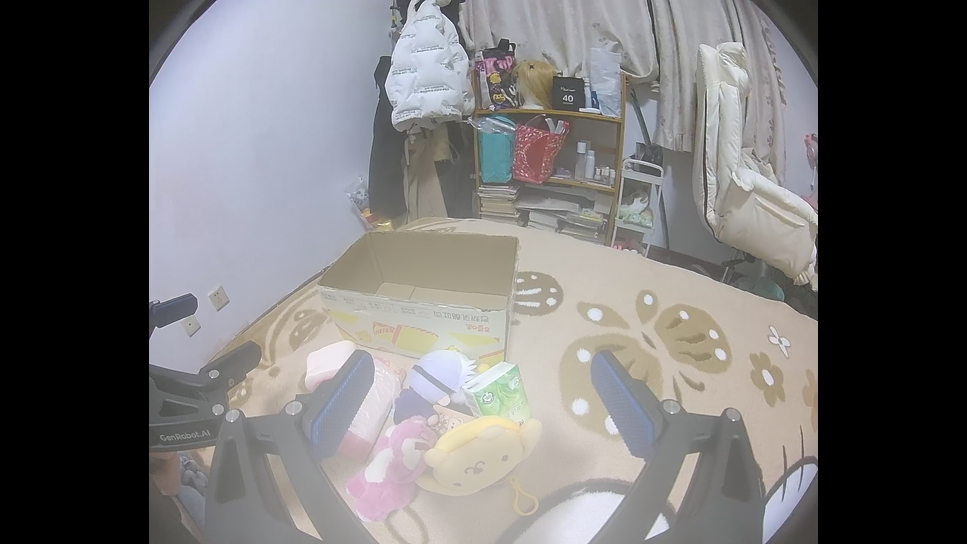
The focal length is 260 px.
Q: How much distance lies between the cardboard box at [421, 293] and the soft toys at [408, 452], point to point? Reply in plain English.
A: As the crow flies, the cardboard box at [421, 293] to the soft toys at [408, 452] is 0.282 meters.
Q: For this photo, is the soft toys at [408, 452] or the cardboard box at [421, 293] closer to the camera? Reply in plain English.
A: Of the soft toys at [408, 452] and the cardboard box at [421, 293], the shallower in depth is the soft toys.
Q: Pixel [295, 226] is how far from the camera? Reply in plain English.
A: The estimated depth of pixel [295, 226] from the camera is 0.986 meters.
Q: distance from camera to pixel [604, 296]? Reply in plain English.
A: Seen from the camera, pixel [604, 296] lies at a depth of 0.413 meters.
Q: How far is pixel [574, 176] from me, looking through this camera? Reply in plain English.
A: Pixel [574, 176] appears at a camera distance of 1.128 meters.
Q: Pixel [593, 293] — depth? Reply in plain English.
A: The depth of pixel [593, 293] is 0.423 meters.
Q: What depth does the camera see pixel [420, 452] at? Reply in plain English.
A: Measured from the camera, pixel [420, 452] is 0.177 meters away.
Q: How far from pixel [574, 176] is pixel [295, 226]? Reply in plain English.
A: A straight line from pixel [295, 226] to pixel [574, 176] would be 1.374 meters long.
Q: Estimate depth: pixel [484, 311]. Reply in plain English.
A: Along the camera's viewing axis, pixel [484, 311] is 0.246 meters out.
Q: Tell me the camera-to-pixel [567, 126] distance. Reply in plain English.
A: The range from the camera to pixel [567, 126] is 0.909 meters.
